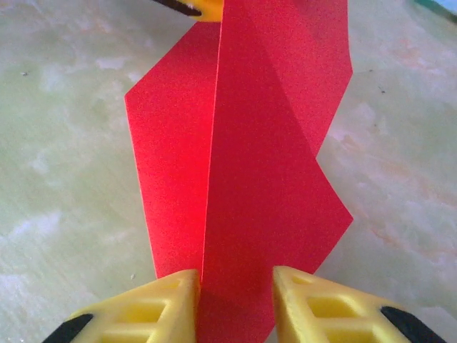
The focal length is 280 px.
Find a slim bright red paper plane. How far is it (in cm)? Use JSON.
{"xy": [230, 116], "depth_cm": 9.7}
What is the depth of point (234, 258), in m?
0.097
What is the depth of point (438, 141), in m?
0.169
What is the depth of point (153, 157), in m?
0.126
